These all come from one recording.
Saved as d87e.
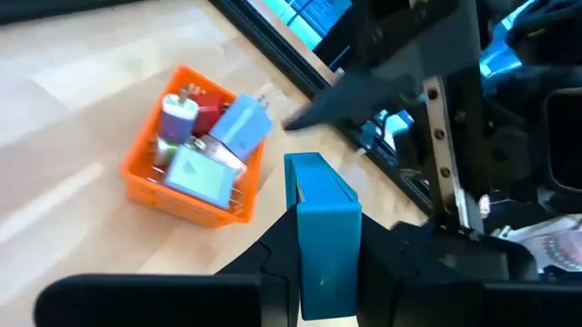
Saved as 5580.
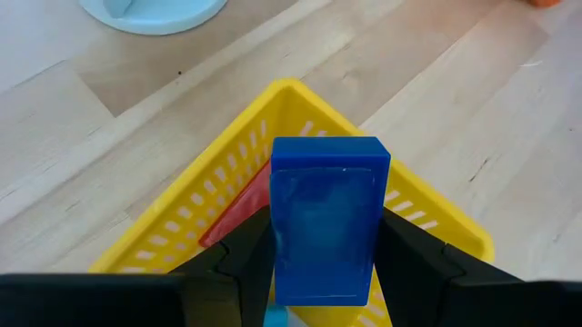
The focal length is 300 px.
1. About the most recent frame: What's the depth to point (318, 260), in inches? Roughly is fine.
4
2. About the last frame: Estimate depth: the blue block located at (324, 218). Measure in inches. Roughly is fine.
4
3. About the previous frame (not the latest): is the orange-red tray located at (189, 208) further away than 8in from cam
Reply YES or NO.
YES
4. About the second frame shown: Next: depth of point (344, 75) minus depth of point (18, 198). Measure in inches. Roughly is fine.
2
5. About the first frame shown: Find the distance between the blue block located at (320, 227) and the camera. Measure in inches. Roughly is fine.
3
